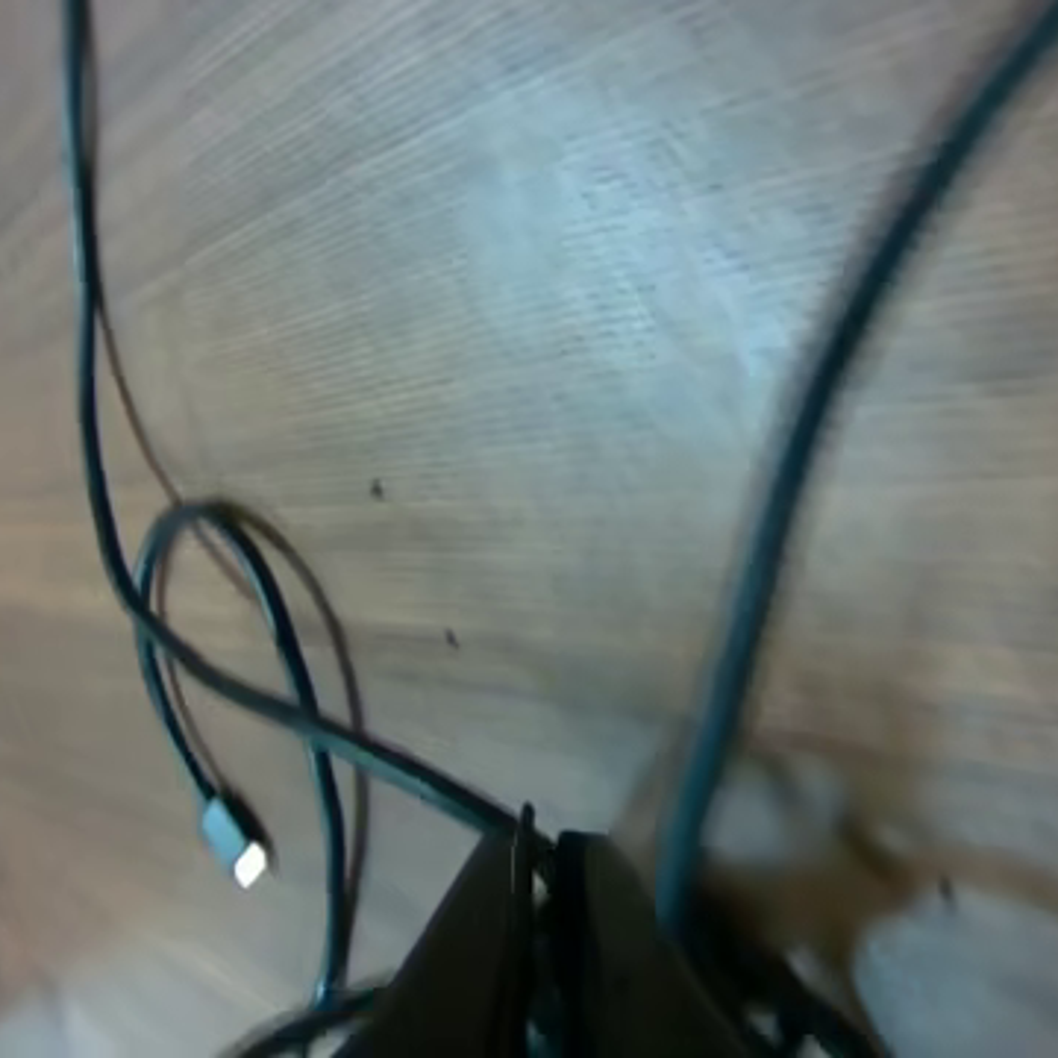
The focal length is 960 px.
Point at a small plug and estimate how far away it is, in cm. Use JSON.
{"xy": [230, 827], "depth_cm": 31.3}
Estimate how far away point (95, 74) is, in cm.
25.5
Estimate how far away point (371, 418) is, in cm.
21.1
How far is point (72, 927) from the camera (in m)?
0.48
